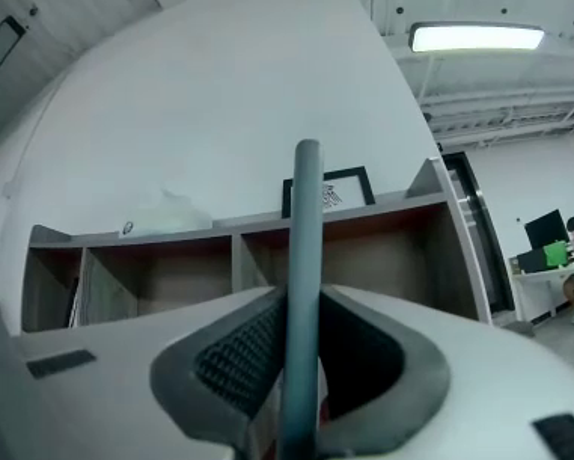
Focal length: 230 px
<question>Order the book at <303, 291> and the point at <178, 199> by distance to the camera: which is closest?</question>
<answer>the book at <303, 291></answer>
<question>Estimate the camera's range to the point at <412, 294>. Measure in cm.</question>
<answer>32.7 cm</answer>
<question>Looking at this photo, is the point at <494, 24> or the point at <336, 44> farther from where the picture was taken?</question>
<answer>the point at <494, 24></answer>
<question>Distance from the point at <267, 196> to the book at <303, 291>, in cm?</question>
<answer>33.8 cm</answer>
